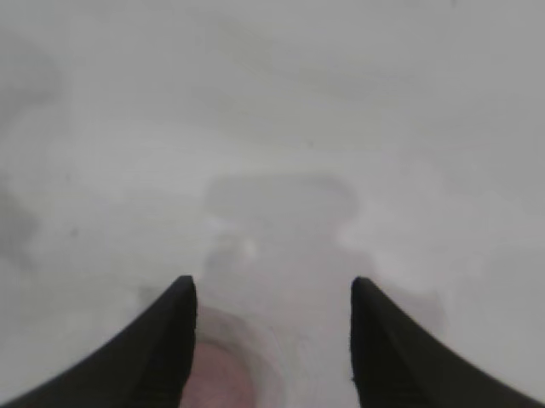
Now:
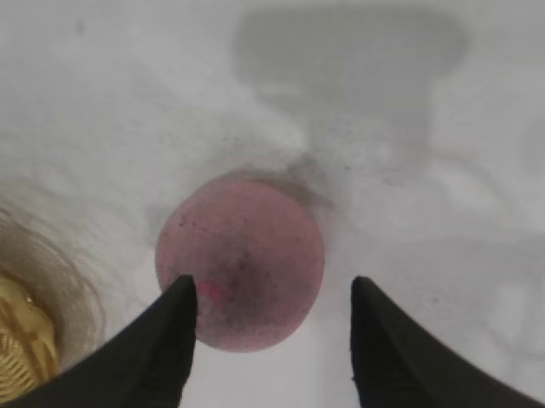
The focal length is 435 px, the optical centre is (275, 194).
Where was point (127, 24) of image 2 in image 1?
[109, 226]
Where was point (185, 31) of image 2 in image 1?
[151, 229]
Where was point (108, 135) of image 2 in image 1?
[86, 305]
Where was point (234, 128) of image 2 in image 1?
hidden
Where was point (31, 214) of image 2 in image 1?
out of view
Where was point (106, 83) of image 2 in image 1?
[89, 267]
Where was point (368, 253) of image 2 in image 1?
[288, 385]
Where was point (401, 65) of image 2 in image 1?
[296, 247]
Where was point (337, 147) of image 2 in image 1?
[260, 303]
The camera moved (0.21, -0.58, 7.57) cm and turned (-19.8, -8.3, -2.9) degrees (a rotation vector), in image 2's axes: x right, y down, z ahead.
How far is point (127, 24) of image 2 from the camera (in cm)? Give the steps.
In image 1: (109, 226)
Lens distortion: small
With the camera's turn undone = (109, 226) rotated by (19.8, 8.3, 2.9) degrees = (176, 67)
Parallax in x = 176 - 127 = 49 px
Pixels from centre = 176 - 275 = -99 px
Depth = (focal length * move right - pixels from centre * move ahead) / parallax = (435 * 0.21 - (-99) * 7.57) / 49 = (91.35 - (-749.43)) / 49 = 840.78 / 49 = 17.2 cm
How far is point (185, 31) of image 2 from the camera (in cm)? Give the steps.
In image 1: (151, 229)
Lens distortion: small
With the camera's turn undone = (151, 229) rotated by (19.8, 8.3, 2.9) degrees = (217, 72)
Parallax in y = 72 - 31 = 41 px
Pixels from centre = 72 - 194 = -122 px
Depth = (focal length * move down - pixels from centre * move ahead) / parallax = (435 * (-0.58) - (-122) * 7.57) / 41 = (-252.3 - (-923.54)) / 41 = 671.24 / 41 = 16.4 cm
